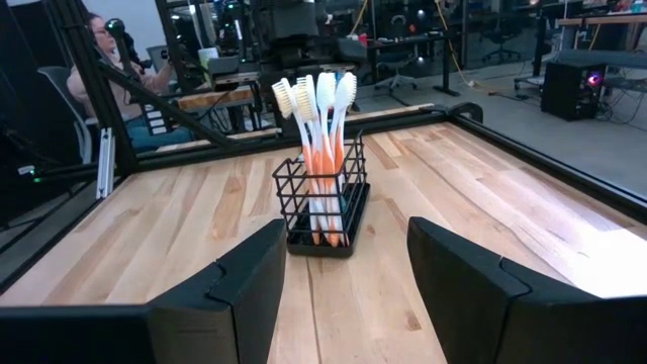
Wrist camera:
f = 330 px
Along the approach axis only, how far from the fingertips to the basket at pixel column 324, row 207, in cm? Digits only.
21.7
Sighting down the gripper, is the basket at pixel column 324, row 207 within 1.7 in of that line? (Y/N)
N
